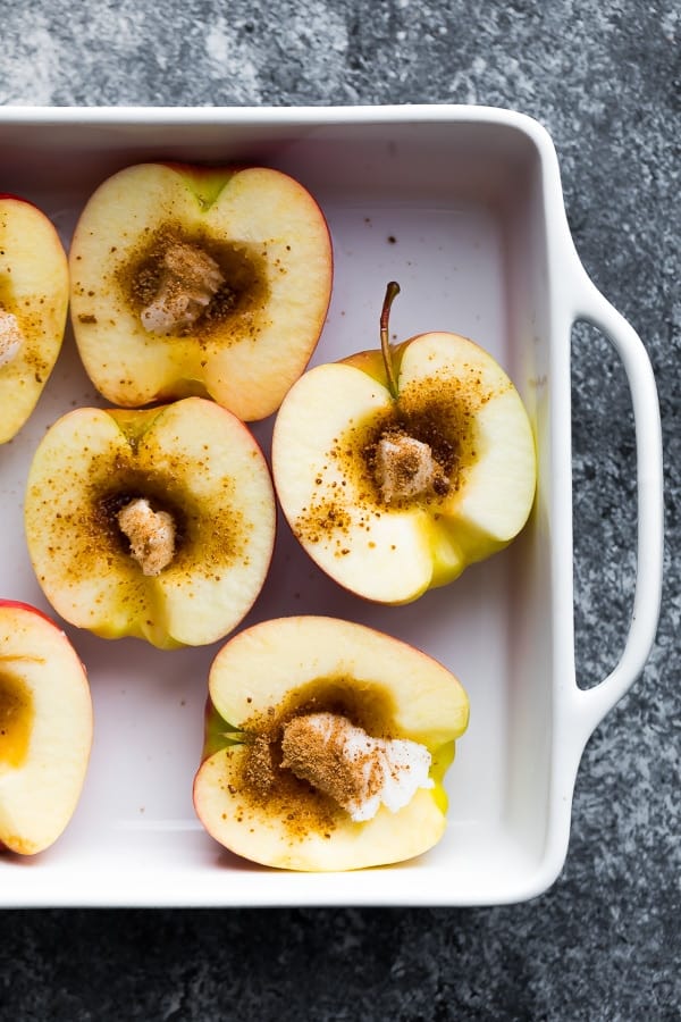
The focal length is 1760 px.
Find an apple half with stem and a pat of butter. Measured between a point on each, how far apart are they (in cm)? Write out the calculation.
Apple half with stem: at (404, 462), depth ≈ 50.3 cm
Pat of butter: at (355, 764), depth ≈ 50.3 cm
Gap in the image plane ≈ 8.8 cm
Depth gap = 50.3 - 50.3 = 0.0 cm
Straight-line distance = √(gap in the image plane² + depth gap²) = √(8.8² + 0.0²) = 8.8 cm
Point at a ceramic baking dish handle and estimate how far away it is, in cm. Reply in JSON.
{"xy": [648, 502], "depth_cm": 48.6}
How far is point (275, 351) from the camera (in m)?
0.521
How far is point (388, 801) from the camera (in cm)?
50.6
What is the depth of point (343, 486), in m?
0.508
